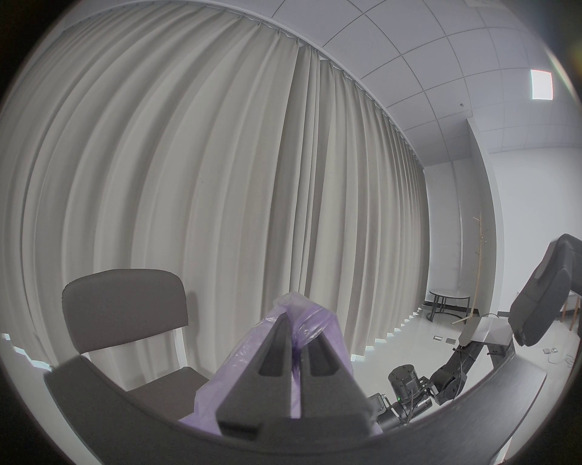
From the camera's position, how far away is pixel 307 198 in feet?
2.525

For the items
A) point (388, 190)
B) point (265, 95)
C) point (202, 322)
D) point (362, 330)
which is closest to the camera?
point (202, 322)

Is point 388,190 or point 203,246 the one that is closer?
point 203,246

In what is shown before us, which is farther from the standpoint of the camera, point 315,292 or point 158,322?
point 315,292

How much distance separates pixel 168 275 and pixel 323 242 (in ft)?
2.442

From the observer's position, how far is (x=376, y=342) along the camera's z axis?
4.328ft

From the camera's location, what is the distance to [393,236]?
4.611 feet

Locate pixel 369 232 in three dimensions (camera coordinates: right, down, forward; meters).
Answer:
(0.637, -0.010, 1.186)

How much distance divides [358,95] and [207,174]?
1.780 metres

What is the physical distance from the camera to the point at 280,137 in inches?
28.17

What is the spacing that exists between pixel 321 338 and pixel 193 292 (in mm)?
685

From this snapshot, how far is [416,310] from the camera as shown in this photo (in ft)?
6.474

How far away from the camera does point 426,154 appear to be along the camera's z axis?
2.142 metres

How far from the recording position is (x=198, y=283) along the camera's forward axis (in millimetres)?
559

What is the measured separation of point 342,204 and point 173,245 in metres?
0.954

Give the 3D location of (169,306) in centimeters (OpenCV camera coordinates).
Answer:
(-39.2, 23.7, 40.3)

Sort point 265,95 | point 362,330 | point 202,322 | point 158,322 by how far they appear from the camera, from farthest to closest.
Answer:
point 362,330 > point 265,95 > point 202,322 > point 158,322

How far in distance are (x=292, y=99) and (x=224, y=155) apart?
0.629 metres

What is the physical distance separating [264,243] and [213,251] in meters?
0.210

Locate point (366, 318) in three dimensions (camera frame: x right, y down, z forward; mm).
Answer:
(632, 711, 1131)

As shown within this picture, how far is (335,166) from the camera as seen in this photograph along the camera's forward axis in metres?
0.970

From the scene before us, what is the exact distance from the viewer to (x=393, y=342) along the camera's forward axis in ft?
4.122

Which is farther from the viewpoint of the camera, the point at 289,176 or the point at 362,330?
the point at 362,330
